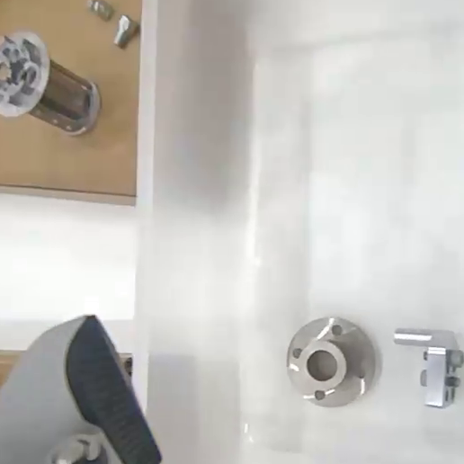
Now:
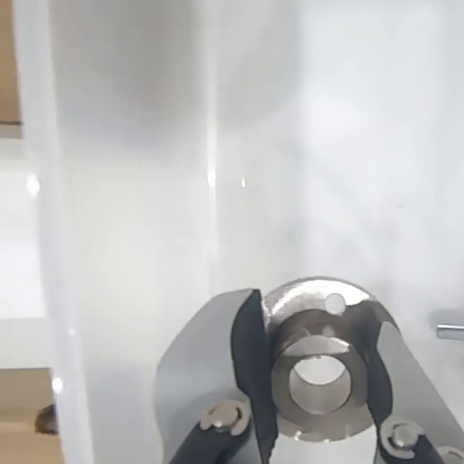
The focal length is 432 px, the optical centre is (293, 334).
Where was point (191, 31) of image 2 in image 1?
[245, 143]
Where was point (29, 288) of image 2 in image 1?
[134, 297]
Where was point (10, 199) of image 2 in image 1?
[131, 241]
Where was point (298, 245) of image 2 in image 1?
[302, 275]
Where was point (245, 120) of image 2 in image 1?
[274, 195]
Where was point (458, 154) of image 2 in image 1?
[412, 215]
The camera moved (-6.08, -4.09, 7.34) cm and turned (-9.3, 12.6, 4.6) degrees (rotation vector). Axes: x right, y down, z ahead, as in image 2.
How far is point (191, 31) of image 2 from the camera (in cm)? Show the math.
Same point in image 1: (245, 143)
Lens distortion: too large to triangulate
Estimated depth ≈ 17.4 cm
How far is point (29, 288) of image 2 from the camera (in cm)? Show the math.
Same point in image 1: (134, 297)
Lens distortion: too large to triangulate
Estimated depth ≈ 19.9 cm
